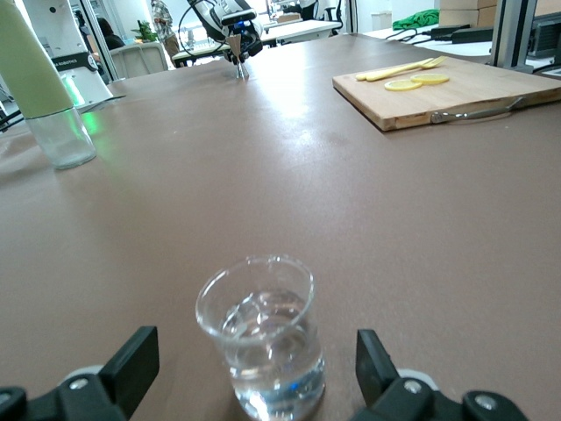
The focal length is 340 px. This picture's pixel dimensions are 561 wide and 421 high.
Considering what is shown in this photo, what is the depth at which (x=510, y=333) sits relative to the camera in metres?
0.165

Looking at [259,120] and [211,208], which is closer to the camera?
[211,208]

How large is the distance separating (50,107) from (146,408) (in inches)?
19.65

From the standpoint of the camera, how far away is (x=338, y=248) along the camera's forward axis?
0.245 metres

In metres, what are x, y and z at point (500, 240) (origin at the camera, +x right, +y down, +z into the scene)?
(0.143, 0.019, 0.222)

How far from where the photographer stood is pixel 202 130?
23.15 inches

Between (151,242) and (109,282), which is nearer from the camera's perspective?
(109,282)

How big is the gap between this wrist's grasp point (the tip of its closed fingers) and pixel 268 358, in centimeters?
3.7

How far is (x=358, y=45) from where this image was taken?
1.197 metres

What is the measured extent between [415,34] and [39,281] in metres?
1.288

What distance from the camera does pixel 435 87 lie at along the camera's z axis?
504 mm

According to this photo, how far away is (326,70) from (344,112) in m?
0.410

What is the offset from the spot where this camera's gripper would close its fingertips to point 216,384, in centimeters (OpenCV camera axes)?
(-2.3, 2.7, 0.5)

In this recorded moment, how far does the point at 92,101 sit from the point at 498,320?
115.5cm

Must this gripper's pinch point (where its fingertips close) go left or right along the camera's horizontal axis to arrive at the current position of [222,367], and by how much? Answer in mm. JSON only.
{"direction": "left", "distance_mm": 21}

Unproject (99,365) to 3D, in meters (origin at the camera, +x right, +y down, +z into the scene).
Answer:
(-0.104, 0.087, 0.190)

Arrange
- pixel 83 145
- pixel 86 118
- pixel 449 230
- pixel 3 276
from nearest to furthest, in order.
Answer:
pixel 449 230, pixel 3 276, pixel 83 145, pixel 86 118

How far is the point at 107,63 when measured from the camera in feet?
5.329

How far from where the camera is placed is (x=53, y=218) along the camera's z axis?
14.80 inches

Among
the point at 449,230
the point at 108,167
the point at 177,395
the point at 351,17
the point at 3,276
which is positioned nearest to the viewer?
the point at 177,395

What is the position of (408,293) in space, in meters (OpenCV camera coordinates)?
(0.074, 0.048, 0.197)

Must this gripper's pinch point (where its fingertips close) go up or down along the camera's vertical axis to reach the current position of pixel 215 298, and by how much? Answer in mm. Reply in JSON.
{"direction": "up", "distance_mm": 22}

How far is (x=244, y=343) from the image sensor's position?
12.0cm

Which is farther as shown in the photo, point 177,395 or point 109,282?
point 109,282

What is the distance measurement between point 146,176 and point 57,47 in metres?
0.789

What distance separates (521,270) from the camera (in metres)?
0.197

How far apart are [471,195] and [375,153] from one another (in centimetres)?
12.5
